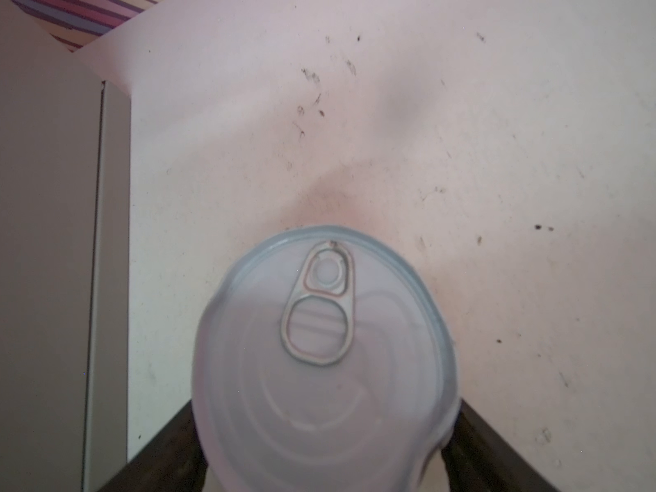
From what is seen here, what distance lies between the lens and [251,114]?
0.187 meters

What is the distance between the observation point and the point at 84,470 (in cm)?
13.0

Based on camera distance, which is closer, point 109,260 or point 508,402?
point 508,402

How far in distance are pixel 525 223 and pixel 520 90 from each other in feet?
0.224

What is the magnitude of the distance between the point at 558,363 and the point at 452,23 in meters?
0.176

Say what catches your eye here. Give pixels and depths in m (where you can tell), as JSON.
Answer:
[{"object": "white tabletop", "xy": [539, 213], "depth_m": 0.128}, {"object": "short white-lidded pull-tab tin", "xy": [322, 354]}]

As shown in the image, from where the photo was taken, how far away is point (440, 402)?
7.6 cm

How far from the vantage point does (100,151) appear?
18.7 cm

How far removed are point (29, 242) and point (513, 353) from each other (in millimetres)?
232

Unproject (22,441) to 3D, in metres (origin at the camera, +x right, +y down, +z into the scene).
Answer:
(-0.130, 0.078, 0.113)

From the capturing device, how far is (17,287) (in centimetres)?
12.5

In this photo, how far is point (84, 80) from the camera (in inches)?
7.53

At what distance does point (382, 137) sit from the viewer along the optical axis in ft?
0.518

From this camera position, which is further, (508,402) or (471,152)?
(471,152)

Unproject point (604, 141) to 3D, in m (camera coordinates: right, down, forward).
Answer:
(0.125, -0.044, 0.129)

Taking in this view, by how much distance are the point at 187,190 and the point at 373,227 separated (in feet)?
0.419

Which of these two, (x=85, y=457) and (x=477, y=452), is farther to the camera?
(x=85, y=457)

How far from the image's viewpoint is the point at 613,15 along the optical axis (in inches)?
5.63
